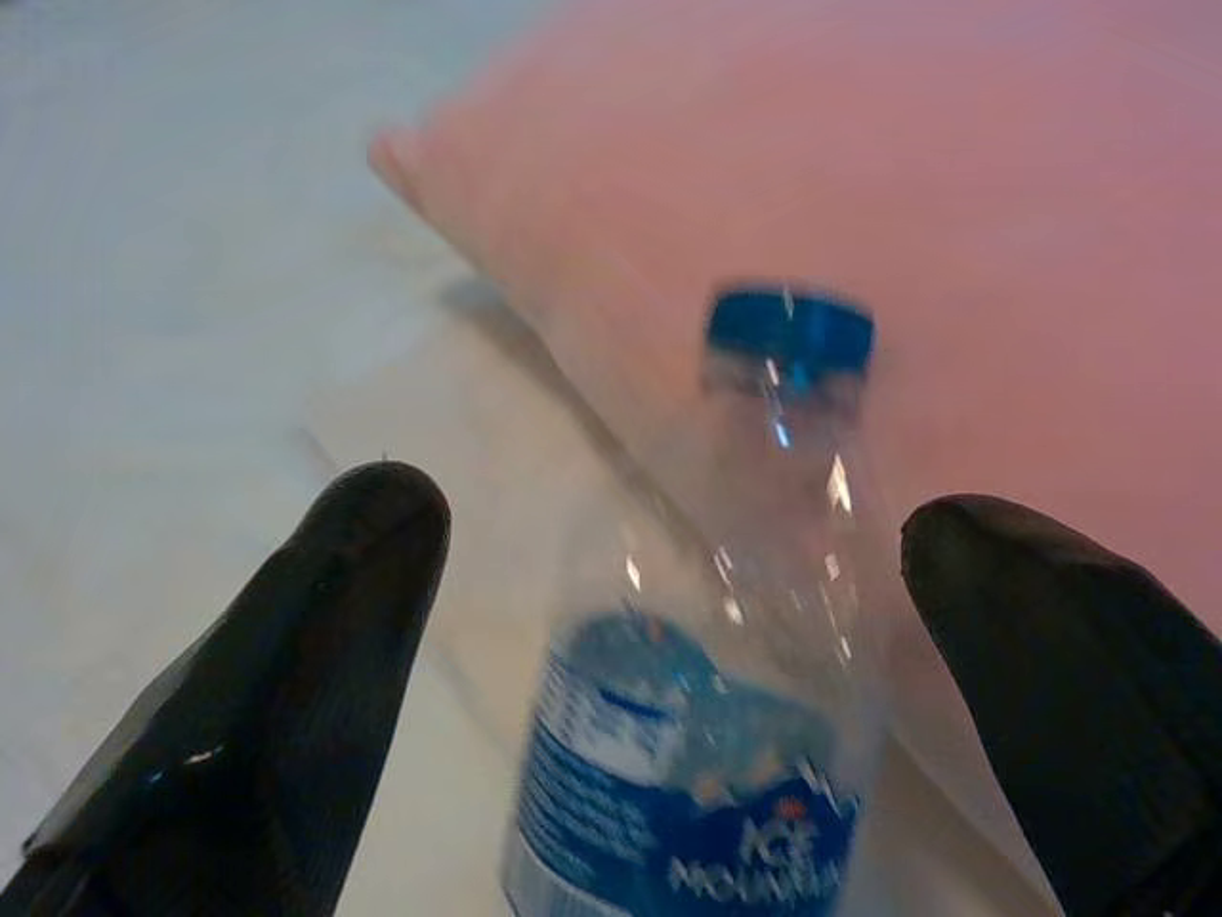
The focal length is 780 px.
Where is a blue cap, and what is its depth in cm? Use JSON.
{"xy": [812, 333], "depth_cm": 13.7}
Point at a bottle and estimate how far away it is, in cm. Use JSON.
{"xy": [655, 810], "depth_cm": 11.7}
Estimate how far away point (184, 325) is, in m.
0.376
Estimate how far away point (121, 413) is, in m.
0.343
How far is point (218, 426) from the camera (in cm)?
32.9
